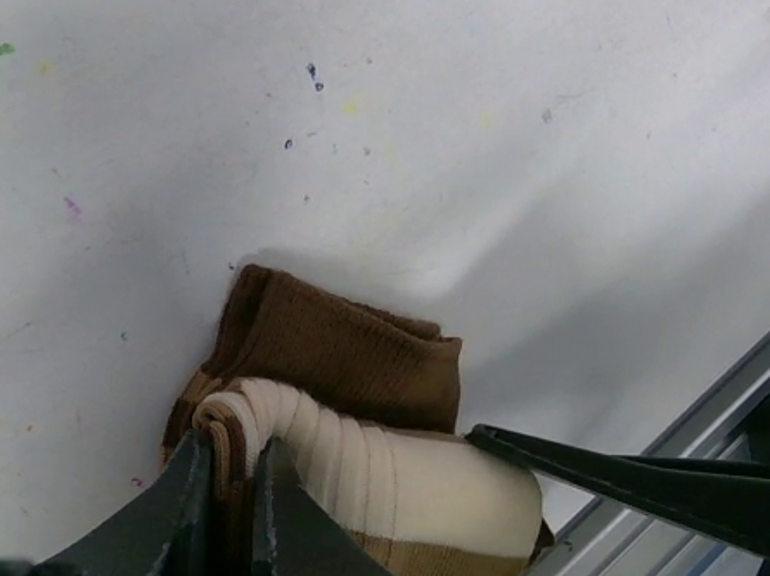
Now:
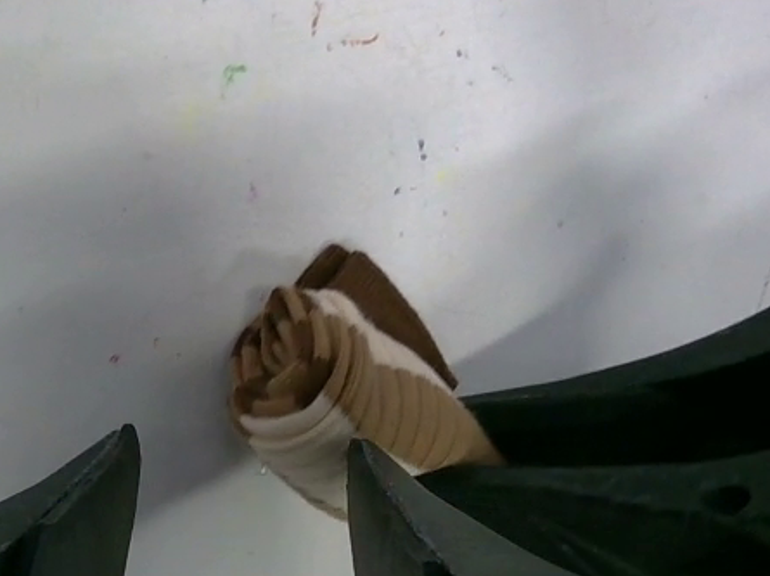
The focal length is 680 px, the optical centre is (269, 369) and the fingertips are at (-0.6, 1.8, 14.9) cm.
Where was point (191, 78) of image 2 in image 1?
out of view
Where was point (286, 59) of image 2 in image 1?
[73, 12]
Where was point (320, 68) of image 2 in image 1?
[131, 8]
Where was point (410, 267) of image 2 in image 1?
[329, 235]
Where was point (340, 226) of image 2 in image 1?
[215, 213]
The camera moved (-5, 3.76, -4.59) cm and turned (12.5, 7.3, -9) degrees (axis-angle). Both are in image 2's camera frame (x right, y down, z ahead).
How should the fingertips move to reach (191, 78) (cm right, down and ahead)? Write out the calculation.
In image 1: out of view, so can't triangulate
Depth ≈ 16.8 cm
Right of the camera = (x − centre x) × depth / focal length = (191 − 269) × 16.8 / 680 = -1.9 cm
Down from the camera = (y − centre y) × depth / focal length = (78 − 369) × 16.8 / 680 = -7.2 cm
Offset = (right, down, depth) − fingertips = (-1.9, -7.2, 16.8) − (-0.6, 1.8, 14.9) = (-1.3, -9.0, 1.9) cm
Between the fingers? no
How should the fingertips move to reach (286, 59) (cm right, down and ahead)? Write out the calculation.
In image 1: (73, 12)
Lens distortion: small
Without the rotation = (73, 12) rotated by (-12.5, -7.3, 9) degrees = (43, 144)
Shift in x = 43 − 286 = -243 px
Pixels from centre = 43 − 269 = -226 px
Depth = (focal length × move right − pixels from centre × move ahead) / shift = (680 × (-5) − (-226) × (-4.59)) / (-243) = (-3400 − 1037.34) / (-243) = -4437.34 / (-243) = 18.3 cm
Right of the camera = (x − centre x) × depth / focal length = (286 − 269) × 18.3 / 680 = 0.5 cm
Down from the camera = (y − centre y) × depth / focal length = (59 − 369) × 18.3 / 680 = -8.3 cm
Offset = (right, down, depth) − fingertips = (0.5, -8.3, 18.3) − (-0.6, 1.8, 14.9) = (1.1, -10.1, 3.4) cm
Between the fingers? no
